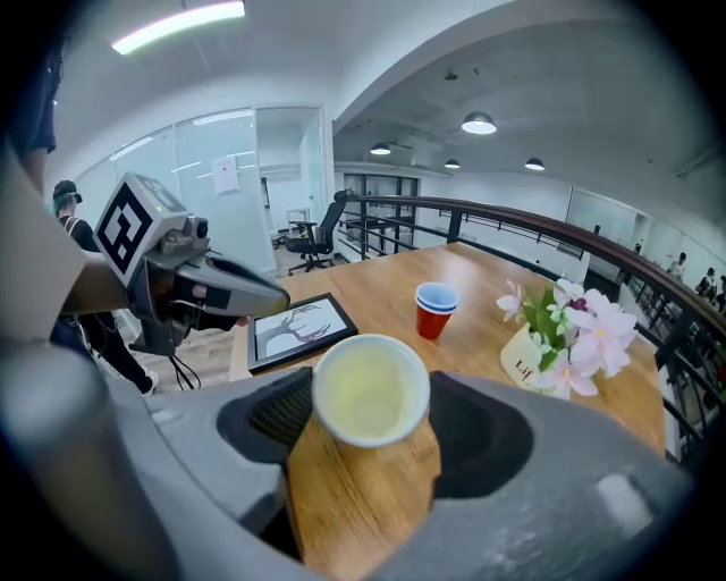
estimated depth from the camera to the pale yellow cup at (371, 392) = 9.8 centimetres
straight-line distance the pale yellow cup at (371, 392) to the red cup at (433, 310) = 20.3 centimetres
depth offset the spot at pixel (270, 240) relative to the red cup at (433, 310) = 210.1 centimetres
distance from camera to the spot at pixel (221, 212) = 186.8 centimetres
